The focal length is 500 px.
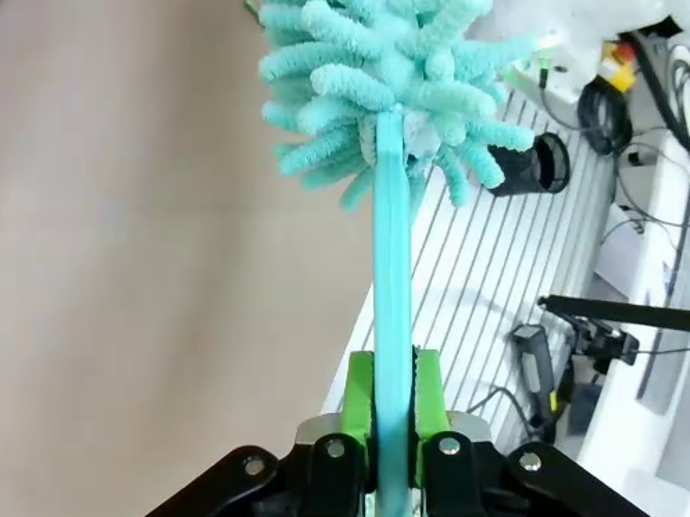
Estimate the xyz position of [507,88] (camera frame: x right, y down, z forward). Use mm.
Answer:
(248, -258, 710)

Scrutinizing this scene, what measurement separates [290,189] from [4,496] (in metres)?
0.346

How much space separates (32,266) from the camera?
1.021 ft

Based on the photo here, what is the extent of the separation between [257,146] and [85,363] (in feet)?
0.704

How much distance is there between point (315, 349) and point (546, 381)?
0.472 metres

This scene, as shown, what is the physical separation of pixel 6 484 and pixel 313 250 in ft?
1.050

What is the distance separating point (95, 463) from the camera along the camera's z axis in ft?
1.104

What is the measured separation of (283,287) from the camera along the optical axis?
1.333 feet

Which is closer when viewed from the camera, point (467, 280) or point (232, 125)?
point (232, 125)

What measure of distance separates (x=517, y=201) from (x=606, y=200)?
0.254 meters

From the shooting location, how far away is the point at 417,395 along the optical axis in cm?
12.2

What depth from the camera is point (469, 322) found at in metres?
0.690

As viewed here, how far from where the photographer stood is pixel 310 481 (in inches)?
3.58

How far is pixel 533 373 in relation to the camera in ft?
2.374

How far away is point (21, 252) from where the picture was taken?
12.08 inches

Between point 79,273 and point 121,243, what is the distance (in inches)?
1.51

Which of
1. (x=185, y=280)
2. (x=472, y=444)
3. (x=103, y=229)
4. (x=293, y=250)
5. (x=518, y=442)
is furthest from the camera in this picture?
(x=518, y=442)

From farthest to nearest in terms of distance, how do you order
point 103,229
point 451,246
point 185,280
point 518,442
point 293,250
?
point 518,442, point 451,246, point 293,250, point 185,280, point 103,229

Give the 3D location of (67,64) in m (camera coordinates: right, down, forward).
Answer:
(-0.203, -0.143, 0.312)

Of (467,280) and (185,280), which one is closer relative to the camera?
(185,280)

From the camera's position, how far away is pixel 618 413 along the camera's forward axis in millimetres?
725

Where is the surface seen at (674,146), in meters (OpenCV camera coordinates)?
(0.615, -0.206, 0.785)

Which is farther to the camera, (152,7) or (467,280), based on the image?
(467,280)
